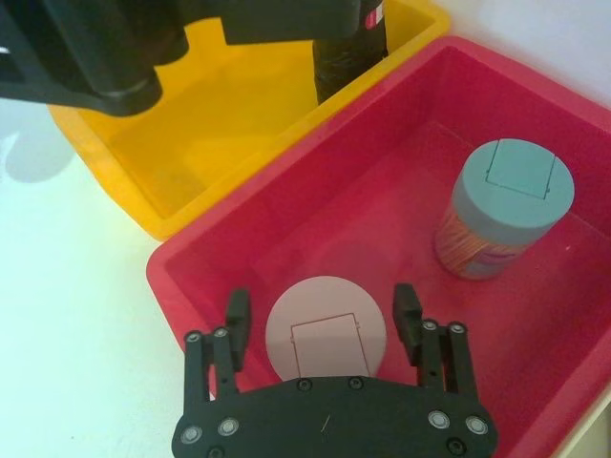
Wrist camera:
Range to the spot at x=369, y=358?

0.148 m

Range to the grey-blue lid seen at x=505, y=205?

0.170 m

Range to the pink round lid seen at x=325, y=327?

0.154 m

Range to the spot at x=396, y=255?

0.251 m

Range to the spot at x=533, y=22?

0.221 m

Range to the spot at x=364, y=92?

0.229 m

